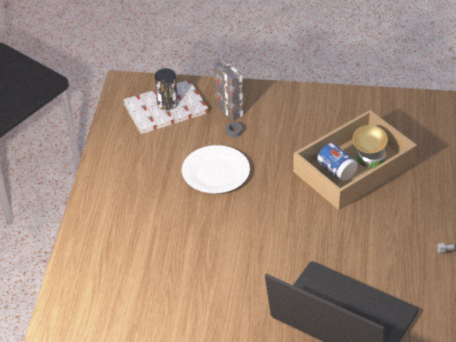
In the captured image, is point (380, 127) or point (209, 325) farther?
point (380, 127)

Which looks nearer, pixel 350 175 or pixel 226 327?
pixel 226 327

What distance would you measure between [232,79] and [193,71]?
5.338 ft

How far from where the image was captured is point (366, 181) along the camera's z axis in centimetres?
308.7

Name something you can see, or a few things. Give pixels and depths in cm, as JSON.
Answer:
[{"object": "bowl", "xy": [370, 139], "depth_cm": 321.3}, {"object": "box", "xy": [228, 90], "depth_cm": 329.2}]

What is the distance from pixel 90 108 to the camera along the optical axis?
468.8 centimetres

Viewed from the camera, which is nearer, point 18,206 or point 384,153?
point 384,153

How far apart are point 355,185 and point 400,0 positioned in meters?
2.351

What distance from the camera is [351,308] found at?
2812 mm

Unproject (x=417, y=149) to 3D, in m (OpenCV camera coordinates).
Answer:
(0.570, -0.063, 3.247)

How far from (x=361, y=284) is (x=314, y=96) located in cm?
78.3

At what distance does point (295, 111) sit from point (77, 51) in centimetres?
186.4

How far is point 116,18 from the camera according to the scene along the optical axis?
5.145 metres

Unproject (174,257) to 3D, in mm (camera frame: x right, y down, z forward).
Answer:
(-147, 237, 2966)

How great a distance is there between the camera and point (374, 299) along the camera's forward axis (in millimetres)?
2831

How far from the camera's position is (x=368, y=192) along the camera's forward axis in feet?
10.259

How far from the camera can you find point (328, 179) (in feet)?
10.040

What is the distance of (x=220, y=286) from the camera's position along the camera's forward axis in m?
2.891
